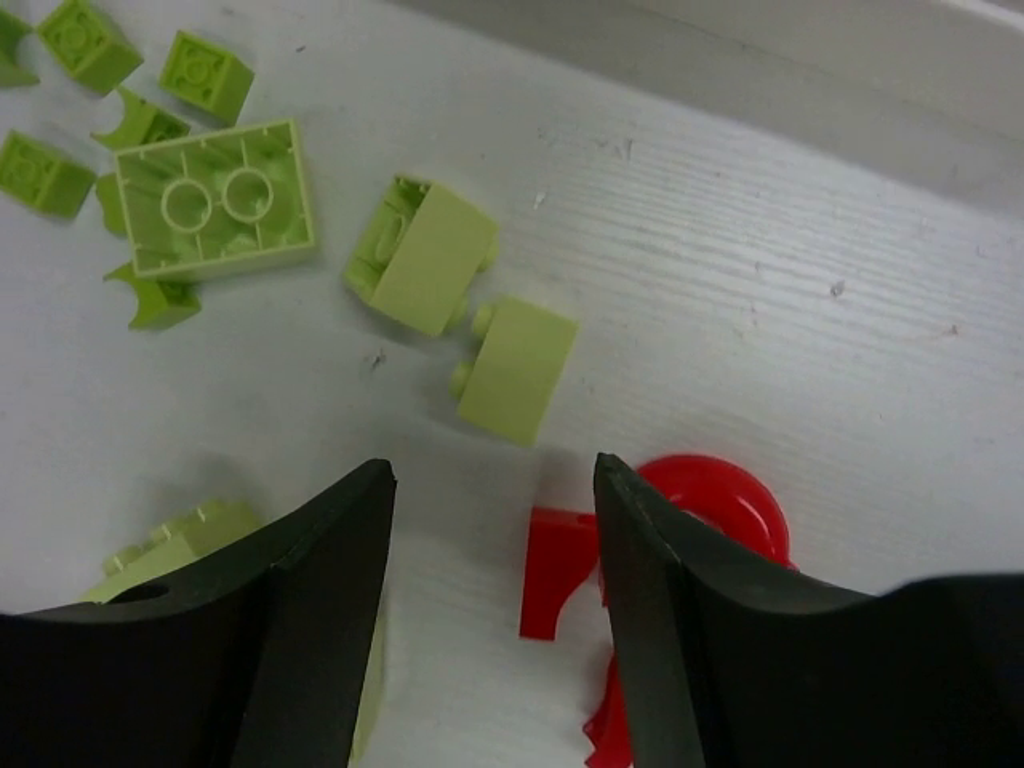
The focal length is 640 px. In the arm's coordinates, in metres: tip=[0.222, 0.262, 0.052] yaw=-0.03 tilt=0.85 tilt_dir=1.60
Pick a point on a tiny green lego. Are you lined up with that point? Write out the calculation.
Tiny green lego: pixel (506, 388)
Where the gripper would land if lowered vertically: (504, 454)
Gap right in the picture ≈ 0.003 m
Gap up in the picture ≈ 0.019 m
Picture right, in the arm's axes = (cos(yaw), sin(yaw)) = (cos(-0.03), sin(-0.03)) = (1.000, -0.030)
Picture up, in the arm's axes = (-sin(yaw), cos(yaw)) = (0.030, 1.000)
Move = gap right × picture right + gap up × picture up = 0.003 × (1.000, -0.030) + 0.019 × (0.030, 1.000) = (0.004, 0.019) m
Target = tip + move = (0.222, 0.262) + (0.004, 0.019) = (0.226, 0.281) m
Length of the move = √(0.004² + 0.019²) = 0.019 m
Lined up (within 0.02 m)? 0.019 < 0.02, so yes
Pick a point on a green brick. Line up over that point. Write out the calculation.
Green brick: pixel (428, 240)
Where the gripper would land if lowered vertically: (504, 454)
Gap right in the picture ≈ -0.014 m
Gap up in the picture ≈ 0.053 m
Picture right, in the arm's axes = (cos(yaw), sin(yaw)) = (cos(-0.03), sin(-0.03)) = (1.000, -0.030)
Picture up, in the arm's axes = (-sin(yaw), cos(yaw)) = (0.030, 1.000)
Move = gap right × picture right + gap up × picture up = -0.014 × (1.000, -0.030) + 0.053 × (0.030, 1.000) = (-0.012, 0.053) m
Target = tip + move = (0.222, 0.262) + (-0.012, 0.053) = (0.210, 0.315) m
Length of the move = √((-0.012)² + 0.053²) = 0.054 m
Lined up to begin with (within 0.02 m)? 0.054 ≥ 0.02, so no
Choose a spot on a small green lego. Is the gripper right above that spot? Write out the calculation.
Small green lego: pixel (204, 72)
Where the gripper would land if lowered vertically: (504, 454)
Gap right in the picture ≈ -0.076 m
Gap up in the picture ≈ 0.102 m
Picture right, in the arm's axes = (cos(yaw), sin(yaw)) = (cos(-0.03), sin(-0.03)) = (1.000, -0.030)
Picture up, in the arm's axes = (-sin(yaw), cos(yaw)) = (0.030, 1.000)
Move = gap right × picture right + gap up × picture up = -0.076 × (1.000, -0.030) + 0.102 × (0.030, 1.000) = (-0.073, 0.104) m
Target = tip + move = (0.222, 0.262) + (-0.073, 0.104) = (0.149, 0.366) m
Length of the move = √((-0.073)² + 0.104²) = 0.127 m
Lined up (within 0.02 m)? 0.127 ≥ 0.02, so no
